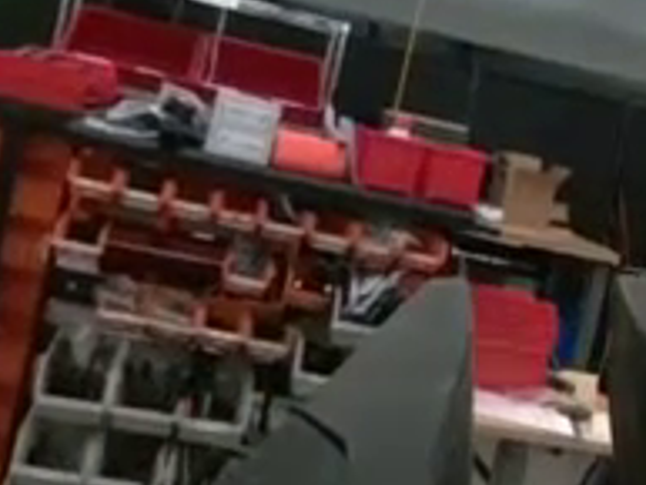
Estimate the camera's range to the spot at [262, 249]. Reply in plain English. The estimated depth of the spot at [262, 249] from the camera is 239.2 cm.
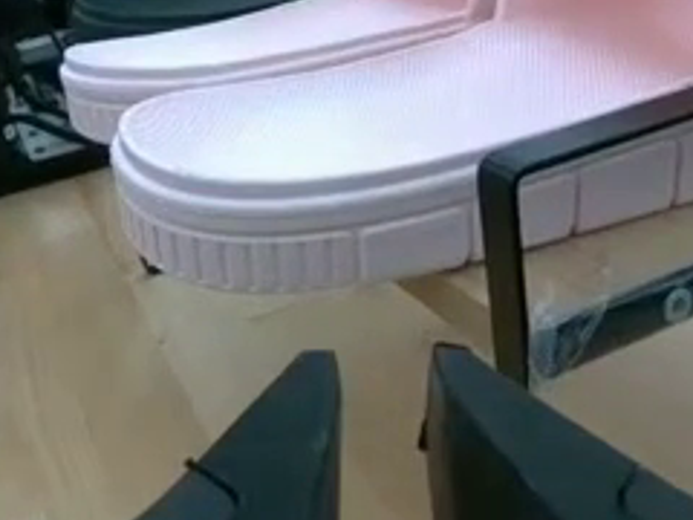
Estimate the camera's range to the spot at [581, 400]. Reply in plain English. The estimated depth of the spot at [581, 400] from the camera is 38.3 cm.
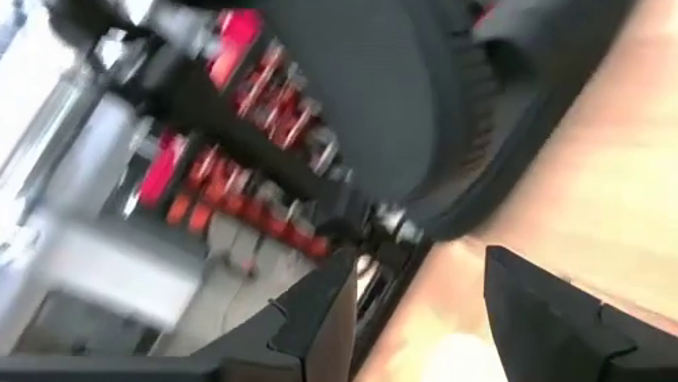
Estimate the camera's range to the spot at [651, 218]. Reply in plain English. The estimated depth of the spot at [651, 218] from the camera is 18.0 cm.
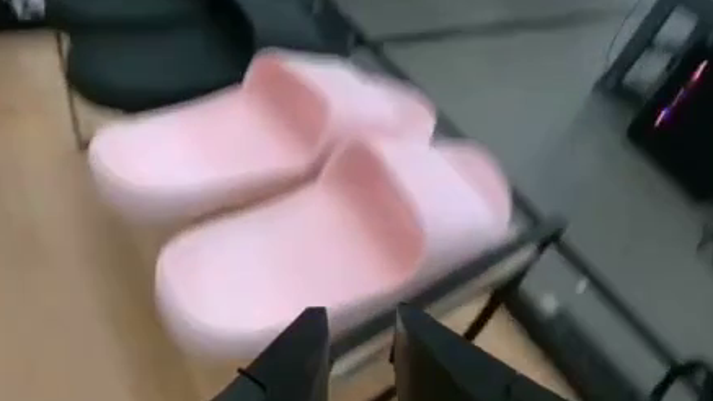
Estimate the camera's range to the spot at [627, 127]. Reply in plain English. The estimated depth of the spot at [627, 127] from the camera is 260.2 cm.
